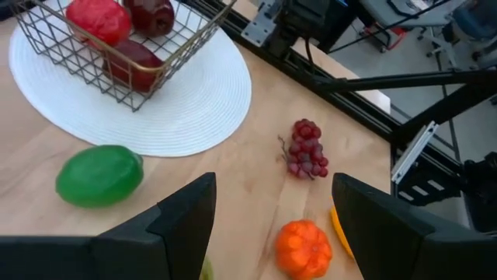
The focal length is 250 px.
Q: How far does the TCP still need to travel forward to reach the level of the basket at (56, 41)? Reply in plain English.
A: In the pointing direction, the distance still to close between the jaws and the basket at (56, 41) is 0.304 m.
Q: In the end effector's frame, what is the left/right and up/down move toward the basket at (56, 41)? Reply in plain English.
A: The horizontal and vertical correction to target the basket at (56, 41) is 0.302 m to the left and 0.070 m up.
